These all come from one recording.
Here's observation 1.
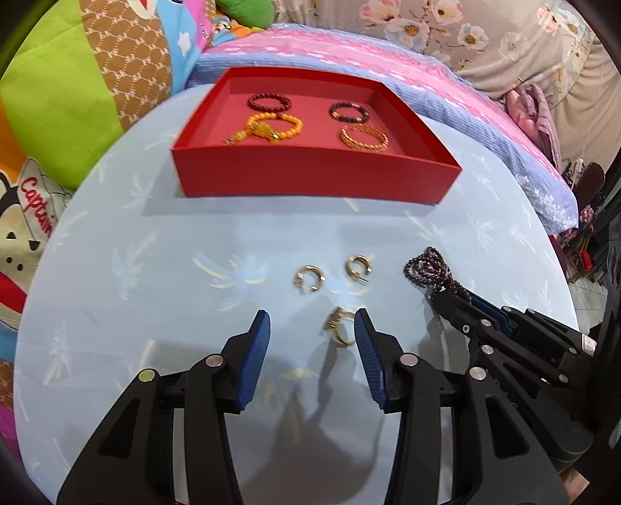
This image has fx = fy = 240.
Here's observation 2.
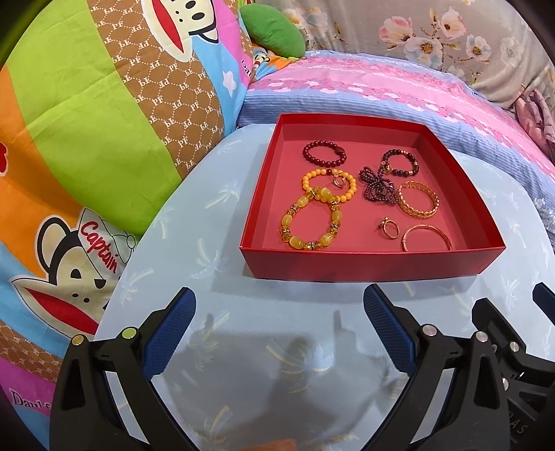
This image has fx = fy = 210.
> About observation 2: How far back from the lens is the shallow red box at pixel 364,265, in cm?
14.4 centimetres
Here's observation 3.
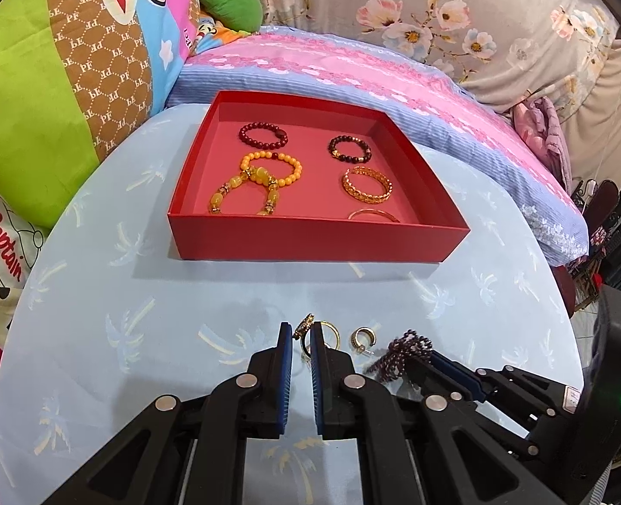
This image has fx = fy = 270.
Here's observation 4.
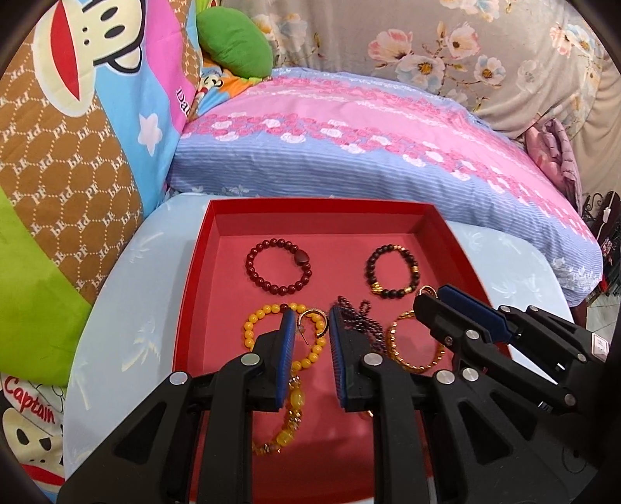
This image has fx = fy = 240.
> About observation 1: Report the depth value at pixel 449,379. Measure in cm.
6.9 centimetres
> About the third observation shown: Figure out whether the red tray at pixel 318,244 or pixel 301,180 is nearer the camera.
the red tray at pixel 318,244
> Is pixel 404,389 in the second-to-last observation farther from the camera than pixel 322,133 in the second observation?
no
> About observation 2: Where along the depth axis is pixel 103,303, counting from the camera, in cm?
19.6 centimetres
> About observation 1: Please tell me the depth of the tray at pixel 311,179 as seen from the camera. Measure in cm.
17.6 centimetres
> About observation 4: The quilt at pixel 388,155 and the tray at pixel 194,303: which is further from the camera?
the quilt
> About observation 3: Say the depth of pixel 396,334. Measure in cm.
18.7 centimetres
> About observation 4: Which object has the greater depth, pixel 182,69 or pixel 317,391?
pixel 182,69
